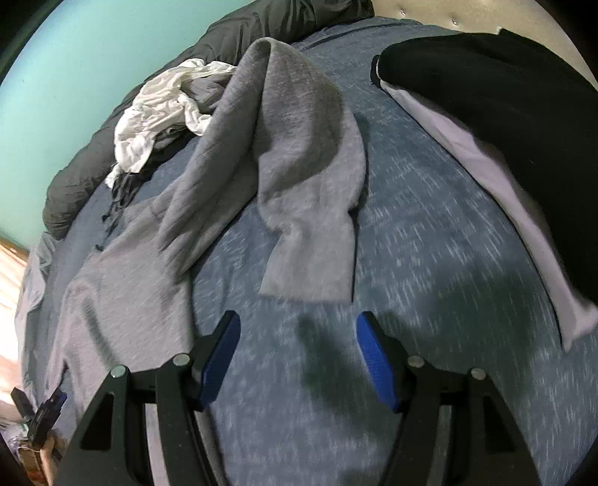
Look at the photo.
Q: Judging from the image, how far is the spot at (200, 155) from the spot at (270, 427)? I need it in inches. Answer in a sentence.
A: The distance is about 8.6 in.
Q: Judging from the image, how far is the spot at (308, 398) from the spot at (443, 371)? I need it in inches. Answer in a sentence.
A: The distance is about 3.3 in.
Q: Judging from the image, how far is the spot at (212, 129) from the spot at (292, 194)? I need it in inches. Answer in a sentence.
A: The distance is about 3.7 in.
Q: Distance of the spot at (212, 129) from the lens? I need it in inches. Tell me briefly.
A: 6.6 in from the camera.
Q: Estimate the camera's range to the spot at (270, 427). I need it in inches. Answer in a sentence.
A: I'd say 4.7 in.
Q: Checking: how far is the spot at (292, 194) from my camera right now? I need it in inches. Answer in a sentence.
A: It's about 7.8 in away.
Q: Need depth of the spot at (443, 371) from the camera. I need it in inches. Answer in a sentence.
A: It's 2.6 in away.
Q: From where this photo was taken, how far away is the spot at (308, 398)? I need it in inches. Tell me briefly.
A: Depth: 4.8 in.
